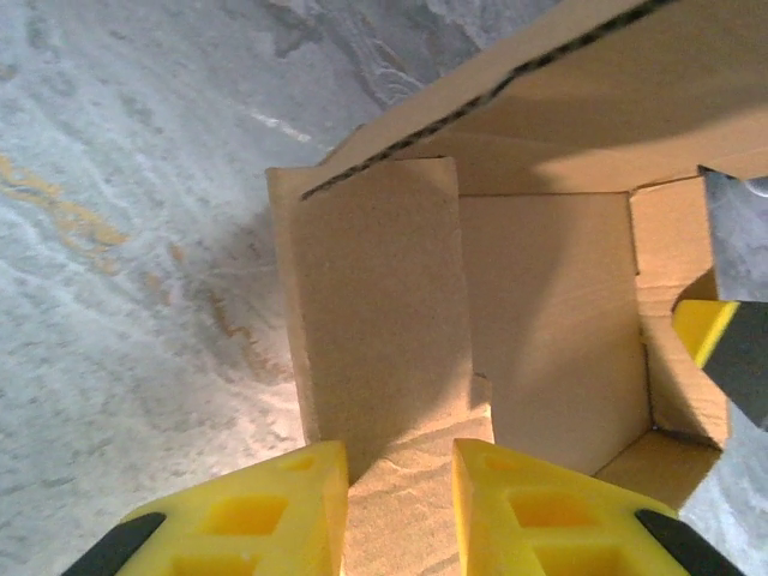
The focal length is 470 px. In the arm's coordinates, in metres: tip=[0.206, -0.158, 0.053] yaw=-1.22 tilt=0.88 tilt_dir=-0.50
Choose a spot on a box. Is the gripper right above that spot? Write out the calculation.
Box: at (505, 234)
Spot straight below the gripper: (382, 461)
Offset right in the picture ≈ 0.086 m
Offset up in the picture ≈ 0.062 m
Picture right, in the arm's axes = (cos(yaw), sin(yaw)) = (cos(-1.22), sin(-1.22)) = (0.344, -0.939)
Picture up, in the arm's axes = (-sin(yaw), cos(yaw)) = (0.939, 0.344)
Move = offset right × picture right + offset up × picture up = 0.086 × (0.344, -0.939) + 0.062 × (0.939, 0.344) = (0.088, -0.059) m
Target = tip + move = (0.206, -0.158) + (0.088, -0.059) = (0.294, -0.217) m
Length of the move = √(0.088² + (-0.059)²) = 0.106 m
Lined up (within 0.02 m)? 0.106 ≥ 0.02, so no
